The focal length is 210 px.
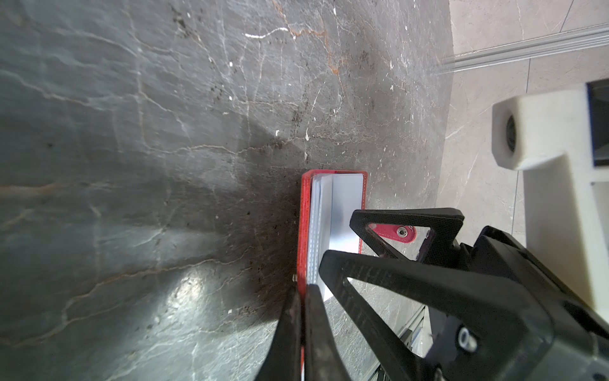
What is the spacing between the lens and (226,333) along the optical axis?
0.373 ft

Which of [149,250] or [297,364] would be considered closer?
[297,364]

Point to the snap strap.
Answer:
(401, 232)

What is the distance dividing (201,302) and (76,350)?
4.1 centimetres

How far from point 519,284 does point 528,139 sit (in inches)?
2.39

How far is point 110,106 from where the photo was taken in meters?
0.071

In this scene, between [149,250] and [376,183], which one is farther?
[376,183]

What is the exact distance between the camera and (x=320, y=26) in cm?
15.0

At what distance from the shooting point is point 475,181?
2.127 ft

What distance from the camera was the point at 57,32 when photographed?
61 mm

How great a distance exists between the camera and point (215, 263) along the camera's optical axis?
0.344 ft

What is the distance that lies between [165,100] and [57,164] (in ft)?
0.122

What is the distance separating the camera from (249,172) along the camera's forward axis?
11.5 cm

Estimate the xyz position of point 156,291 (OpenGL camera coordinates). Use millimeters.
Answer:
(-60, -42, -87)

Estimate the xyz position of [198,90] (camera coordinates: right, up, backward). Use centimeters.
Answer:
(-4.6, 3.6, -9.2)

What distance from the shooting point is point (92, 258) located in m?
0.072

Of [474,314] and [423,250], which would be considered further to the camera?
[423,250]

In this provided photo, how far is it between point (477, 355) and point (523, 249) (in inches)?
2.93
